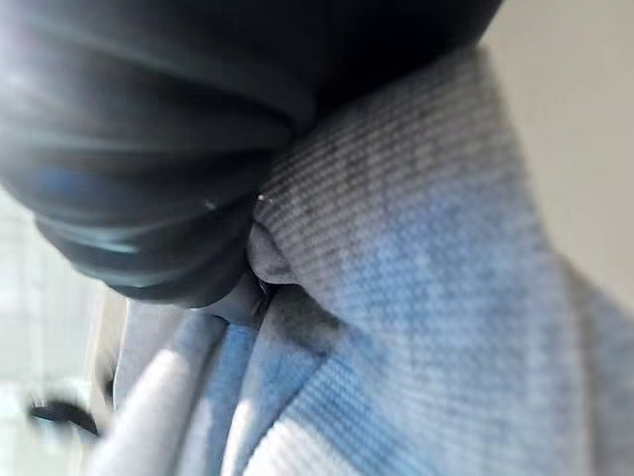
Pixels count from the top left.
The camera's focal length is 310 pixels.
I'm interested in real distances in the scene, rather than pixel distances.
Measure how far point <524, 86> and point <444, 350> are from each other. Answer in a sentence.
Point <444, 350> lies at a distance from point <524, 86> of about 3.5 inches.

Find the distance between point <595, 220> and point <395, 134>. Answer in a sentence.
Measured in 3D, the distance from point <595, 220> to point <395, 134> is 2.7 inches.

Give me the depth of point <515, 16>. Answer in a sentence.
From where the picture was taken, point <515, 16> is about 3.8 inches away.

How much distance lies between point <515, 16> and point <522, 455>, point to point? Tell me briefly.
Straight-line distance, point <515, 16> to point <522, 455>: 4.7 inches.

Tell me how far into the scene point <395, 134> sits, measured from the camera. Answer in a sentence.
From the viewpoint of this photo, point <395, 134> is 2.5 inches away.

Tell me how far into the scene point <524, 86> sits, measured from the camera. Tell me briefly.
Along the camera's viewing axis, point <524, 86> is 3.8 inches out.

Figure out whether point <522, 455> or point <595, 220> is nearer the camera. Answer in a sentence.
Between point <595, 220> and point <522, 455>, the one that comes first in depth is point <522, 455>.

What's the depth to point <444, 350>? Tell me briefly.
In camera coordinates, point <444, 350> has a depth of 2.5 inches.

